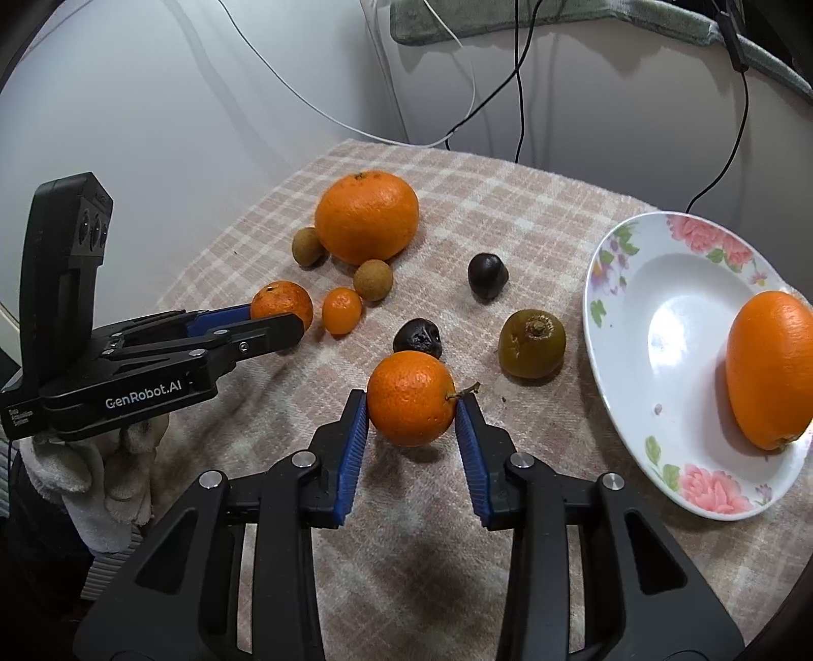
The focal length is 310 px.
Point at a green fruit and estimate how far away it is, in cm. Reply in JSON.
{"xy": [532, 336], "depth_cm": 12.8}
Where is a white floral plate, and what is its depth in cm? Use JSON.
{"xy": [670, 280], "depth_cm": 13.9}
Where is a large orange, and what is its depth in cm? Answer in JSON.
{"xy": [365, 216], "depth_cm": 18.3}
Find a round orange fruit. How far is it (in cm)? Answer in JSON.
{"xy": [280, 297], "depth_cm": 16.8}
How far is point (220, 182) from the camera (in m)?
0.299
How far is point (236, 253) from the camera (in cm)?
28.1
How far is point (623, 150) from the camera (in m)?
0.279
